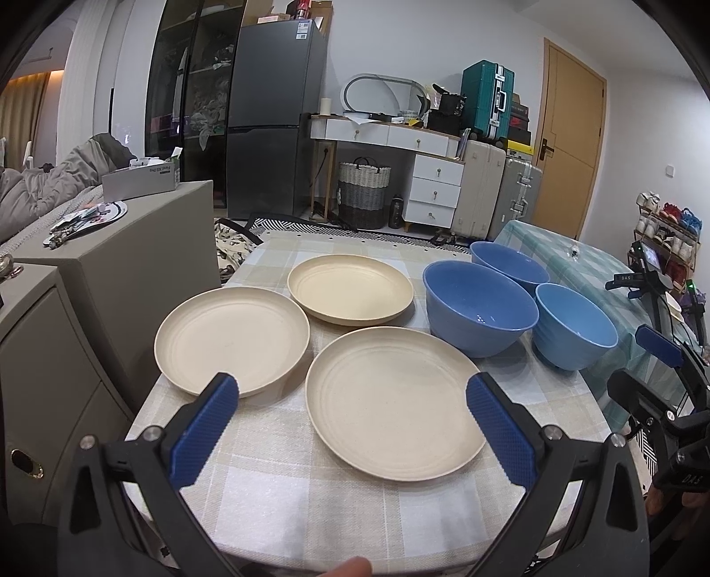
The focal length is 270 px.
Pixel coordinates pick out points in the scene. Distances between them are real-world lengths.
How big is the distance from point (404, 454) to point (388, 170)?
5.714 ft

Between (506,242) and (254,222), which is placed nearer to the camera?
(506,242)

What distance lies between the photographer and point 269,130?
4.661 ft

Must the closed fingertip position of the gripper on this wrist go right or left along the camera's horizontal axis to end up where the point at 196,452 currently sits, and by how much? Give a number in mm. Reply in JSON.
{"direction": "left", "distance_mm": 49}

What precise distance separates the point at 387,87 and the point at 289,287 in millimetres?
1951

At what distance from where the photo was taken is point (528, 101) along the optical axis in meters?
1.54

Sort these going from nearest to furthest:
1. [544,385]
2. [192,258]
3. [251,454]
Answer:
[251,454]
[544,385]
[192,258]

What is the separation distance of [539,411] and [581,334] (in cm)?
18.8

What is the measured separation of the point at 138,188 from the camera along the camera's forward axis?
42.0 centimetres

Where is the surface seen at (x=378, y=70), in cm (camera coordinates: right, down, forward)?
(19.0, -163.5, 149.3)

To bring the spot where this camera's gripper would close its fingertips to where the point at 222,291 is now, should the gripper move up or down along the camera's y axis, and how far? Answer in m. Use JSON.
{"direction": "up", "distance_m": 0.039}

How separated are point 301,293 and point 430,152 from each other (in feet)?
5.00

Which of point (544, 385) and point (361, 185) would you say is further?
point (361, 185)

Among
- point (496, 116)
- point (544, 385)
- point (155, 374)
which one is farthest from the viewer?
point (496, 116)

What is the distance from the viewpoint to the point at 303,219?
1.75m

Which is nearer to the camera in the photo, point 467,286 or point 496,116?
point 467,286

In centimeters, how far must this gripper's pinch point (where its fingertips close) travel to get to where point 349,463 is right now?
11.7

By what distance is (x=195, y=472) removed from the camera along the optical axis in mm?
61

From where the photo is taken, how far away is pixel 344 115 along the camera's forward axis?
4.684 ft

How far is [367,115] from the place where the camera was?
56.94 inches

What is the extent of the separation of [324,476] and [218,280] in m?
0.63

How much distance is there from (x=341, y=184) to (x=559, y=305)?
164.0 cm

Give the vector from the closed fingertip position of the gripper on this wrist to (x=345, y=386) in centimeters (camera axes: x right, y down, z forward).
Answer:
(-0.7, 6.2, 14.4)

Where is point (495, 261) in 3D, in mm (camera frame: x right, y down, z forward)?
(295, -69, 508)

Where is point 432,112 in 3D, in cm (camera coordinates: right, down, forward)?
(52.7, -119.3, 145.0)

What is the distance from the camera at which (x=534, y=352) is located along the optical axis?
1.166 ft

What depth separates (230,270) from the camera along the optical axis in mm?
1092
